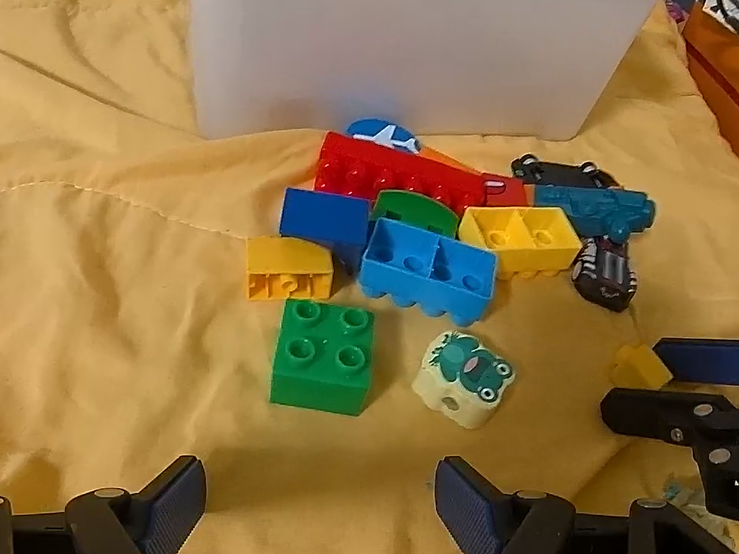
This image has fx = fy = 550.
If a level laser beam moves downward across the image from its top, which of the dark blue brick at pixel (324, 219) or the green four-stud brick at pixel (320, 362) does it cross first?
A. the green four-stud brick B. the dark blue brick
B.
Swinging the camera left or right would put the yellow quilted cloth at pixel (12, 234) farther from the centre of view. Which is it?
A. left B. right
B.
Reading the image line by line, starting at the top like a page of text, which of the dark blue brick at pixel (324, 219) or the green four-stud brick at pixel (320, 362) comes later?
A. the green four-stud brick B. the dark blue brick
A.
If the frog-print block at pixel (464, 373) were pushed sideways until it fit snugly against the green four-stud brick at pixel (320, 362), which way would it travel in the photo, right or left?
A. right B. left
B.
If a visual-servo error is the dark blue brick at pixel (324, 219)'s pixel position minus the frog-print block at pixel (464, 373)'s, does the x part of that error point right or left?
A. right B. left
B.
